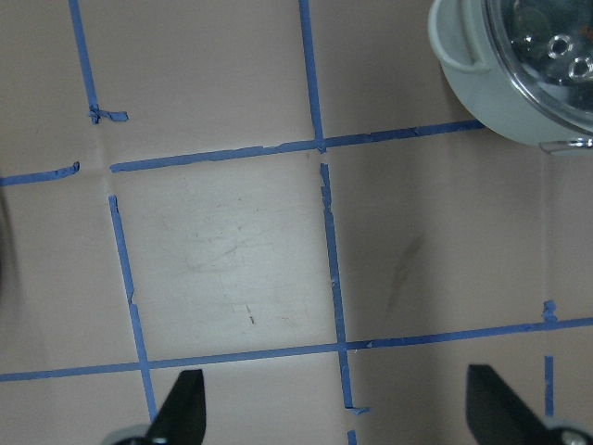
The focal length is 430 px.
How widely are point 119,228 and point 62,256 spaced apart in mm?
77

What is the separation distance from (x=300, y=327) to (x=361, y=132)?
0.23m

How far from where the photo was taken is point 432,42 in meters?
0.33

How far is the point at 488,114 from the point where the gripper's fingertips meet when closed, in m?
0.32

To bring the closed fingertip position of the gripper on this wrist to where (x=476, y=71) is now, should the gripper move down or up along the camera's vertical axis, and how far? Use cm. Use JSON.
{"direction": "up", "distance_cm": 17.4}

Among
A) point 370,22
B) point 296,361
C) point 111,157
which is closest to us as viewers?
point 370,22

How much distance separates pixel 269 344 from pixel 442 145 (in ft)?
0.99

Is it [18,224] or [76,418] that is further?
[76,418]

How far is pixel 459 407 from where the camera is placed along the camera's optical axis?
0.52 metres

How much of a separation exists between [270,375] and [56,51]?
17.10 inches

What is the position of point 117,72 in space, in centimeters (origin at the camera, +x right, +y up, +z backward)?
(-19.6, 16.0, -45.8)

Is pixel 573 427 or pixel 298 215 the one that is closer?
pixel 298 215

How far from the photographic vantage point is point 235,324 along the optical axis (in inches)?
19.94

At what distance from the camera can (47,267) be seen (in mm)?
500

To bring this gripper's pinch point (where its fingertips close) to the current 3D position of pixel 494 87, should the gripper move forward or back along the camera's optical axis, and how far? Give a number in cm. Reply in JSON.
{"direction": "forward", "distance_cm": 18.4}

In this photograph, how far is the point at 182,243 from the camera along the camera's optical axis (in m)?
0.49

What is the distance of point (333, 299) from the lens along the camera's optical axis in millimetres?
498

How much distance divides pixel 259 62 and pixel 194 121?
95 millimetres

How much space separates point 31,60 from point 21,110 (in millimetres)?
55

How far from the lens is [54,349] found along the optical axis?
1.704ft

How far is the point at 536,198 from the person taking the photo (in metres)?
0.47

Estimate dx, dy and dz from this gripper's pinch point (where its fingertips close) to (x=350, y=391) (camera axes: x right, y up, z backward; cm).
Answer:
(4.9, -14.7, -35.7)

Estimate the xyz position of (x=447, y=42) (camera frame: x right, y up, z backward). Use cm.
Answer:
(12.5, 15.2, -36.3)

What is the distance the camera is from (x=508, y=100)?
34.3cm

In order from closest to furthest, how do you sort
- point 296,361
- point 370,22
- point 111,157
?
point 370,22 → point 111,157 → point 296,361

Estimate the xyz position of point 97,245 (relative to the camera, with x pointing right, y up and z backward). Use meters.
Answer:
(-0.234, -0.027, -0.494)
